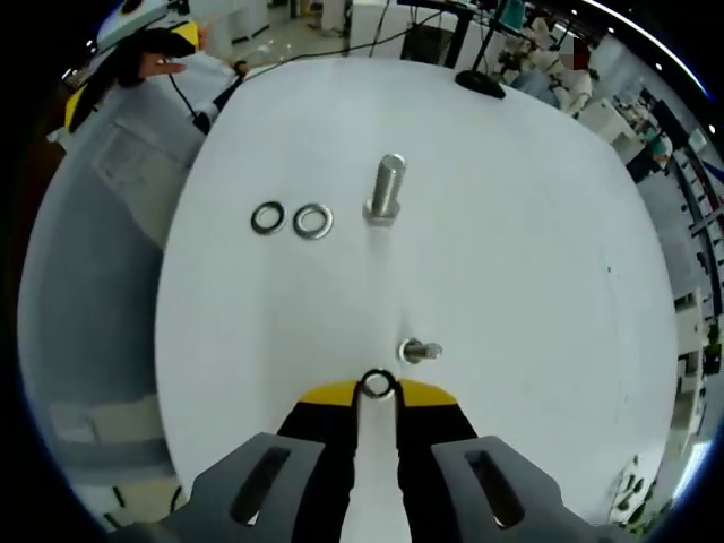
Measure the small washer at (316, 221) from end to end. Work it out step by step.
Physical span: about 3.5 cm
Endpoints: (293, 221), (332, 221)
Span in the image = 332 - 293 = 39 px
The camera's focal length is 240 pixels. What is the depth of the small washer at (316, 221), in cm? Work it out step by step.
Depth = focal length * physical span / span in the image = 240 * 3.5 / 39 = 21.5 cm
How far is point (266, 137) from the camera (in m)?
0.234
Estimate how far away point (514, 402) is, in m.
0.167
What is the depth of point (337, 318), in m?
0.179
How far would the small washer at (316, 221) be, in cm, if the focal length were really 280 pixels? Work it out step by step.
Depth = focal length * physical span / span in the image = 280 * 3.5 / 39 = 25.1 cm
